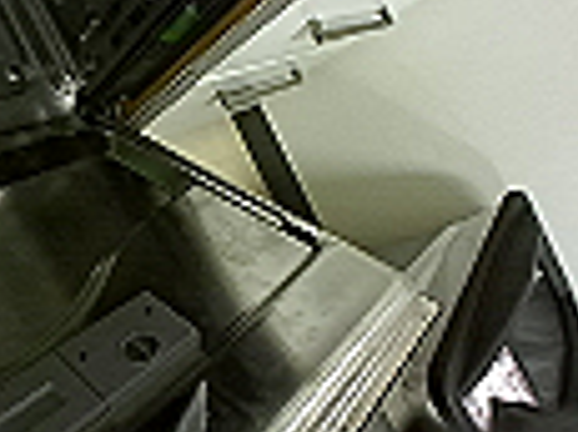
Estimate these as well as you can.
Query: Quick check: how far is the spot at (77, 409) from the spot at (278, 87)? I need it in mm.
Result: Around 719 mm, point to point.
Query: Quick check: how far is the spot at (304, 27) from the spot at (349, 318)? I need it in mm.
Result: Around 428 mm, point to point.
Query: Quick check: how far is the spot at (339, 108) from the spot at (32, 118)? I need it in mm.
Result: Around 632 mm, point to point.
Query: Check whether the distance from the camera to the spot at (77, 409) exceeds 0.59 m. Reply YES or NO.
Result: NO
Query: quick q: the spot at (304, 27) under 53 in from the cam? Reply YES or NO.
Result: YES
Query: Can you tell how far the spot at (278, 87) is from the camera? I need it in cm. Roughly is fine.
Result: It's roughly 91 cm from the lens.
